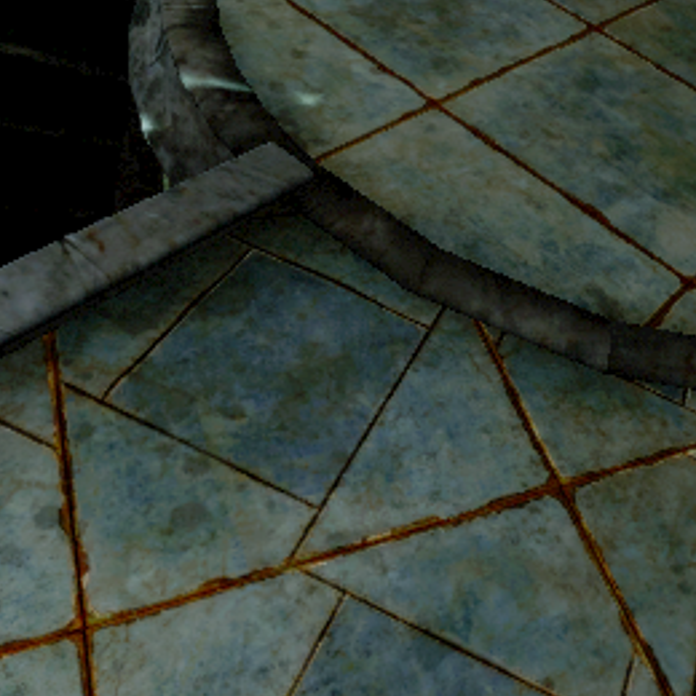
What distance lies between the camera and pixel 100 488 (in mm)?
1790

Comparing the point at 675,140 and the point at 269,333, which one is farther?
the point at 675,140

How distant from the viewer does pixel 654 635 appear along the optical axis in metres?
1.70

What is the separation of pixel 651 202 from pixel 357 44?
3.77 feet

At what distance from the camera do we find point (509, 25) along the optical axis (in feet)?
10.3

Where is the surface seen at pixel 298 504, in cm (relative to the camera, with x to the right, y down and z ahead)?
(-8, 29, 181)

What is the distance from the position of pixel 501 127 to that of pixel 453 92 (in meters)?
0.22

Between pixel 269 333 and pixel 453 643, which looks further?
pixel 269 333

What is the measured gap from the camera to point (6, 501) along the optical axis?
69.2 inches

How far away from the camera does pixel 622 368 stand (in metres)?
2.09

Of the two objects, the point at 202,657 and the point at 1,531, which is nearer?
the point at 202,657

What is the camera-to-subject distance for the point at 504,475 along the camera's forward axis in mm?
1894

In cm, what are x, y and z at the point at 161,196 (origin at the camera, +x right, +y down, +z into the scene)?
(-44, -38, 219)

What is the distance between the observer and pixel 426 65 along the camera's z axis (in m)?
2.87

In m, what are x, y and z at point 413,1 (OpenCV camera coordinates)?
(0.25, -1.33, 3.14)

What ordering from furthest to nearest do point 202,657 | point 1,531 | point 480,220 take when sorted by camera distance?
point 480,220, point 1,531, point 202,657

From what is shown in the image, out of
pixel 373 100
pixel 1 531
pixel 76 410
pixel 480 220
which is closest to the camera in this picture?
pixel 1 531

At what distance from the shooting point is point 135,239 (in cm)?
209

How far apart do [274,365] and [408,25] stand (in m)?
1.62

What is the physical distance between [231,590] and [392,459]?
407 millimetres

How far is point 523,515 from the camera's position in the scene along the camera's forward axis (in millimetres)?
1839

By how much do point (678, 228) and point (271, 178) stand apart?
1.24m

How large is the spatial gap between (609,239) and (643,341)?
0.41 m
